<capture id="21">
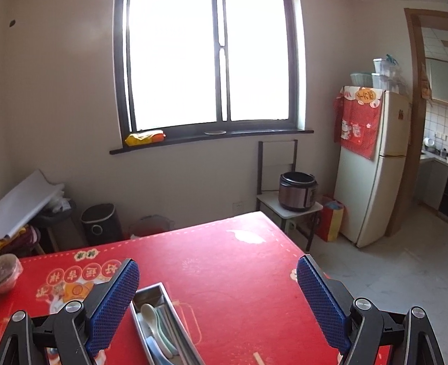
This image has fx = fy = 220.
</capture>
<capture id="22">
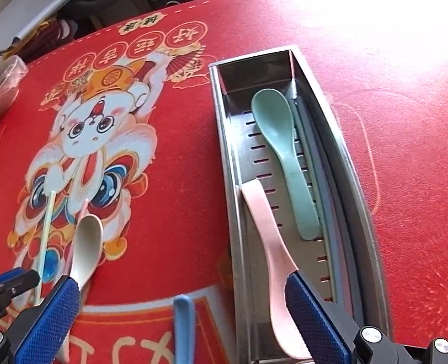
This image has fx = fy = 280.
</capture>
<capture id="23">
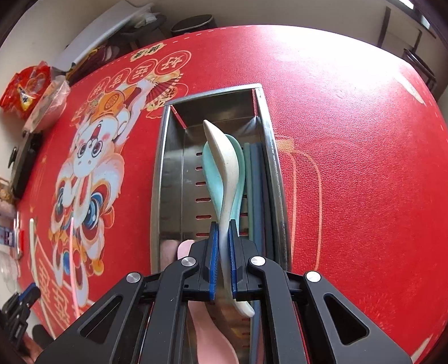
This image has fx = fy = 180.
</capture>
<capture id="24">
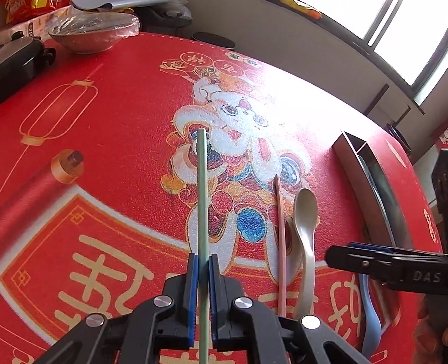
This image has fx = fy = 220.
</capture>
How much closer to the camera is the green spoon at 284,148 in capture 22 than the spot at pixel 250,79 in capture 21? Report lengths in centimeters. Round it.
132cm
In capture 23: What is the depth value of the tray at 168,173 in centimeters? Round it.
14cm
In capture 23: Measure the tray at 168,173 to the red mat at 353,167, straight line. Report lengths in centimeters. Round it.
18cm
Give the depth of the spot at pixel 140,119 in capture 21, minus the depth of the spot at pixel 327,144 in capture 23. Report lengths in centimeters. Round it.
121cm
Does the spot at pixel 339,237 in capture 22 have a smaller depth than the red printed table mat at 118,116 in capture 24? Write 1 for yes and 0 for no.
1
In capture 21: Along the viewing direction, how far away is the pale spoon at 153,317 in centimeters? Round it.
41cm
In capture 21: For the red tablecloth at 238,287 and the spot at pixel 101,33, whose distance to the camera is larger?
The spot at pixel 101,33
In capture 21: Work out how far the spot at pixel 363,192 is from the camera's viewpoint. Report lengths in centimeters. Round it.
154cm
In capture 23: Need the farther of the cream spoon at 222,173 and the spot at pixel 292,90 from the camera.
The spot at pixel 292,90
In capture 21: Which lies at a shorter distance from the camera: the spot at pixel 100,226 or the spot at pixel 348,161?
The spot at pixel 100,226
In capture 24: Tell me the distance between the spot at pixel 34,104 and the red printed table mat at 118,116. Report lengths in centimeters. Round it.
15cm
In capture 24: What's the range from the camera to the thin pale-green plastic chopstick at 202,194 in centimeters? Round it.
14cm
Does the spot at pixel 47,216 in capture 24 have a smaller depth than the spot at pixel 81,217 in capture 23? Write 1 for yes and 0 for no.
1
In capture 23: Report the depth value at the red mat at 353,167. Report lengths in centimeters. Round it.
14cm
